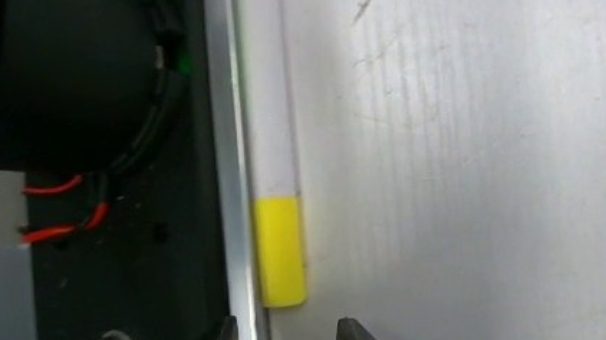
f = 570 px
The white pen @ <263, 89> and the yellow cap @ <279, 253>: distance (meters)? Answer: My estimate is 0.046 meters.
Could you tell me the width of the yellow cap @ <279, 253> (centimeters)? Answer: I'd estimate 1.2 centimeters.
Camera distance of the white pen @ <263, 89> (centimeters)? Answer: It's roughly 16.0 centimeters from the lens.
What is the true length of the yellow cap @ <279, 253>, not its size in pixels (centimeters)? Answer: That's around 3.1 centimeters.
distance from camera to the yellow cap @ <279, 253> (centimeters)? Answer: It's 15.8 centimeters away.
